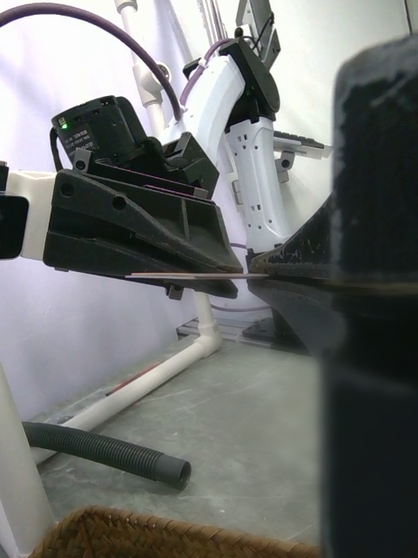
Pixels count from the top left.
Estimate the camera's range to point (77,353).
It's 688 millimetres away.

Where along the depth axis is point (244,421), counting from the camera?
Around 429 millimetres.

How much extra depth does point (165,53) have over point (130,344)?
Looks like 140 millimetres.

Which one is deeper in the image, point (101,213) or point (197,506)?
My answer is point (197,506).

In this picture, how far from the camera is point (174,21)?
I'd say 926 millimetres.

